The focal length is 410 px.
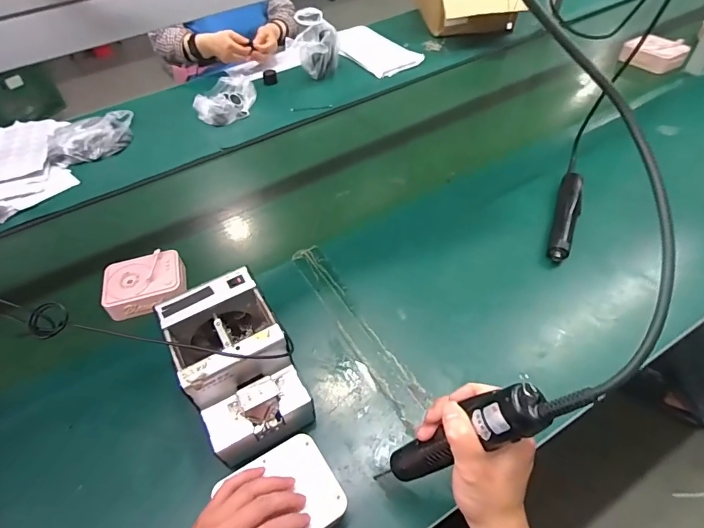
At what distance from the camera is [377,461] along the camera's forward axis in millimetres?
514

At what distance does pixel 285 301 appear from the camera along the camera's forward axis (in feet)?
2.21

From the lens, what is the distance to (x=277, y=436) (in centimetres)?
49.7

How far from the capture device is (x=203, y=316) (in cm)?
48.8

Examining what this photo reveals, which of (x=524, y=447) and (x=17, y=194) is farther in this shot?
(x=17, y=194)

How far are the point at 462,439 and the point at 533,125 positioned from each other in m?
0.69

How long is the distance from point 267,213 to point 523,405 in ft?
2.06

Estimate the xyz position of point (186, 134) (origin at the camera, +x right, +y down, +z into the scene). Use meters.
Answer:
(-0.427, -0.332, 1.012)

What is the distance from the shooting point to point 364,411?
557 millimetres

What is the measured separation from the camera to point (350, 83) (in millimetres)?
1187

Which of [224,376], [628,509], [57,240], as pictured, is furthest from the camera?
[628,509]

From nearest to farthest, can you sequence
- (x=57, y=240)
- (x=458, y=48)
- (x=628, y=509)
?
(x=57, y=240) → (x=628, y=509) → (x=458, y=48)

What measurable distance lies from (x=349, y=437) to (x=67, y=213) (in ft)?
2.56

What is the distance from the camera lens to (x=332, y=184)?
876 millimetres

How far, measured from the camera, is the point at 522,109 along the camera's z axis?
0.85 meters

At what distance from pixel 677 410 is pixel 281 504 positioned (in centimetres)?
127.9

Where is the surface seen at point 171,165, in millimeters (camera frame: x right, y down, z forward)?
(-455, -249, 991)

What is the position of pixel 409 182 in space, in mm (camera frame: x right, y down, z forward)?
(119, -172, 874)

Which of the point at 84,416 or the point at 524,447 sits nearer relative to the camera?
the point at 524,447

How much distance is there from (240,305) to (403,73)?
36.09 inches

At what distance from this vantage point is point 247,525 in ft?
1.26

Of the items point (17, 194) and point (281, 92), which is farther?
point (281, 92)

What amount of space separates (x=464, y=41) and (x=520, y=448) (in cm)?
129.5
